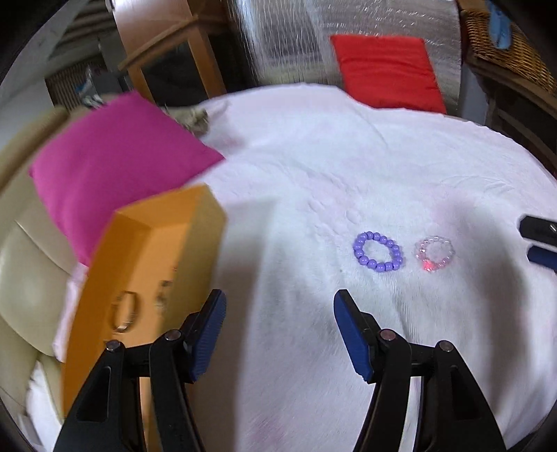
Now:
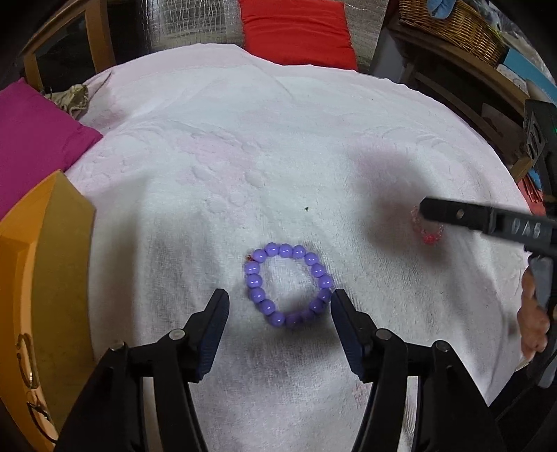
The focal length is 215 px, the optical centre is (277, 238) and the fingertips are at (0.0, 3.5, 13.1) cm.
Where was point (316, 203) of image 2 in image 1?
[396, 240]
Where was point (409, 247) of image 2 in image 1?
[458, 280]
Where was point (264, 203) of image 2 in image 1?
[357, 235]
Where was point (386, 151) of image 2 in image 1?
[456, 200]
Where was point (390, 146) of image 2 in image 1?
[460, 196]
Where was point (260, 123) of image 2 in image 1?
[360, 169]
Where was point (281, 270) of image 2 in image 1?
[362, 283]
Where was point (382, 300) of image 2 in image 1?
[427, 316]
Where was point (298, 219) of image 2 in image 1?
[380, 249]
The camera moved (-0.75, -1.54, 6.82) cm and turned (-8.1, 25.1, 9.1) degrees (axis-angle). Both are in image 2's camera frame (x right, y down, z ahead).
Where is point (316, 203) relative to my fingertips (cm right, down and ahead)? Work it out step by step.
Match in image 1: (396, 240)
Lens distortion: too large to triangulate
Estimated depth ~ 17.5 cm
Right of the camera = (x - centre x) * depth / focal length = (316 - 277) * 17.5 / 215 = 3.2 cm
Down from the camera = (y - centre y) * depth / focal length = (203 - 238) * 17.5 / 215 = -2.8 cm
Offset = (right, down, depth) - fingertips = (3.2, -2.8, 17.5) - (0.0, 3.5, 13.1) = (3.2, -6.3, 4.4) cm
If I closed now, would that point be between the fingertips? no
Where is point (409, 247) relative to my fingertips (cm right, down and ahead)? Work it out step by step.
Match in image 1: (458, 280)
Lens distortion: too large to triangulate
Estimated depth ~ 15.7 cm
Right of the camera ~ 11.1 cm
Down from the camera ~ 0.8 cm
Offset = (right, down, depth) - fingertips = (11.1, 0.8, 15.7) - (0.0, 3.5, 13.1) = (11.1, -2.7, 2.6) cm
If I closed now, would that point be between the fingertips? no
